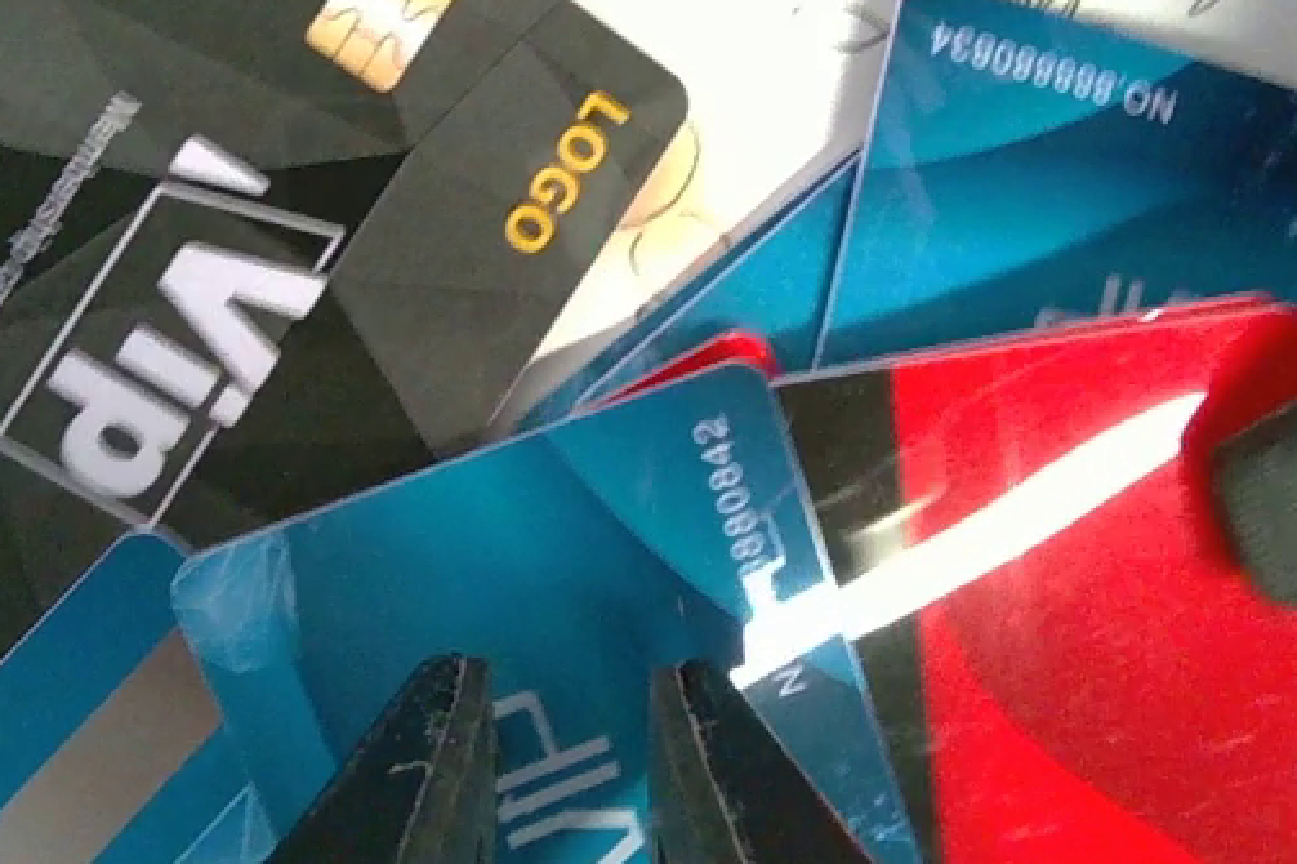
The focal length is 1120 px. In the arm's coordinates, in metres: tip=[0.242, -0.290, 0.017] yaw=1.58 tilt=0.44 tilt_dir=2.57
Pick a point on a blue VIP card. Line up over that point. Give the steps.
Blue VIP card: pixel (576, 555)
Where the gripper would land: (568, 705)
Offset right in the picture: about 0.001 m
Offset up in the picture: about 0.013 m
Picture right, in the arm's axes = (cos(yaw), sin(yaw)) = (cos(1.58), sin(1.58)) = (-0.009, 1.000)
Picture up, in the arm's axes = (-sin(yaw), cos(yaw)) = (-1.000, -0.009)
Move = offset right * picture right + offset up * picture up = 0.001 * (-0.009, 1.000) + 0.013 * (-1.000, -0.009) = (-0.013, 0.001) m
New position = tip + move = (0.242, -0.290) + (-0.013, 0.001) = (0.229, -0.289) m
Distance to move = sqrt((-0.013)^2 + 0.001^2) = 0.013 m
Lined up to begin with (within 0.02 m)? 0.013 < 0.02, so yes
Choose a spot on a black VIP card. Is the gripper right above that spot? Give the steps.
Black VIP card: pixel (210, 238)
Where the gripper would land: (568, 705)
Offset right in the picture: about -0.030 m
Offset up in the picture: about 0.041 m
Picture right, in the arm's axes = (cos(yaw), sin(yaw)) = (cos(1.58), sin(1.58)) = (-0.009, 1.000)
Picture up, in the arm's axes = (-sin(yaw), cos(yaw)) = (-1.000, -0.009)
Move = offset right * picture right + offset up * picture up = -0.030 * (-0.009, 1.000) + 0.041 * (-1.000, -0.009) = (-0.041, -0.030) m
New position = tip + move = (0.242, -0.290) + (-0.041, -0.030) = (0.201, -0.320) m
Distance to move = sqrt((-0.041)^2 + (-0.030)^2) = 0.051 m
Lined up (within 0.02 m)? 0.051 >= 0.02, so no
